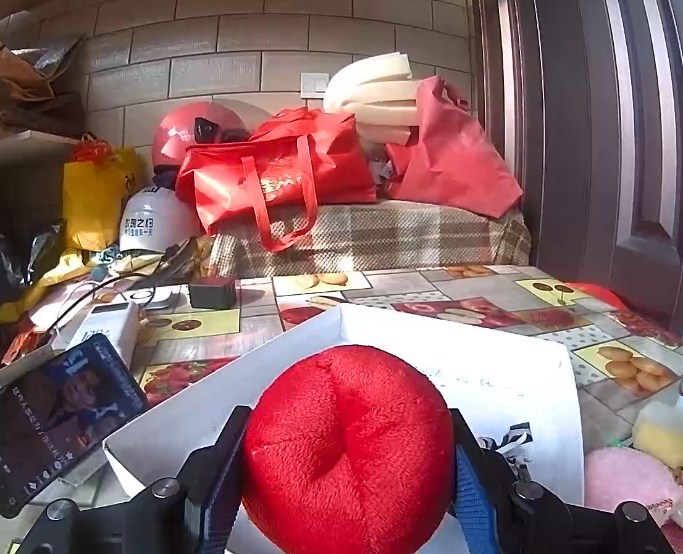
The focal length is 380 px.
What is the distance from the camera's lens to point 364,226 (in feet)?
2.64

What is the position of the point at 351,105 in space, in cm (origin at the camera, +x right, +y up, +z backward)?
(2.3, 40.4, -82.8)

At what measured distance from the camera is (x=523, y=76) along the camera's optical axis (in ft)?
2.75

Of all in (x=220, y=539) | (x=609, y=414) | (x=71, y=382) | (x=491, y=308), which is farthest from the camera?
(x=491, y=308)

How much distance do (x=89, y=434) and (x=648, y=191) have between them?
3.468ft

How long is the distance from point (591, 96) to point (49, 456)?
1242mm

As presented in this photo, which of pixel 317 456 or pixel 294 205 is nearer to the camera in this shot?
pixel 317 456

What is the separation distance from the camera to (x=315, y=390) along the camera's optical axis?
0.319ft

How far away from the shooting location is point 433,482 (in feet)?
0.26

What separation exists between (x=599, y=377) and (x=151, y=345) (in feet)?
1.67

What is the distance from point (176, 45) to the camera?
2.985ft

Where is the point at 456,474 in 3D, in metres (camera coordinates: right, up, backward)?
(0.031, -0.051, -0.087)

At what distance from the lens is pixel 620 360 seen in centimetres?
35.9

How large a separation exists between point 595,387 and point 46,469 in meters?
0.47

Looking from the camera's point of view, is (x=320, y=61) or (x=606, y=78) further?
(x=320, y=61)

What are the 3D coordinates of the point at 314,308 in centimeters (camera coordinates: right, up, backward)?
(-3.8, -4.3, -52.8)

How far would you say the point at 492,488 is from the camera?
0.229ft

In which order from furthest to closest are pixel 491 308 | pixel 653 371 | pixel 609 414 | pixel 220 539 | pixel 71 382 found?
pixel 491 308 > pixel 653 371 > pixel 609 414 > pixel 71 382 > pixel 220 539

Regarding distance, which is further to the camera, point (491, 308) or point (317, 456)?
point (491, 308)

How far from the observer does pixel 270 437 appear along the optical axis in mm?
88

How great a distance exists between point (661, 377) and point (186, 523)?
474 millimetres

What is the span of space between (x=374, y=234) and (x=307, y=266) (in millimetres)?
158

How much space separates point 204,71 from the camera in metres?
0.95
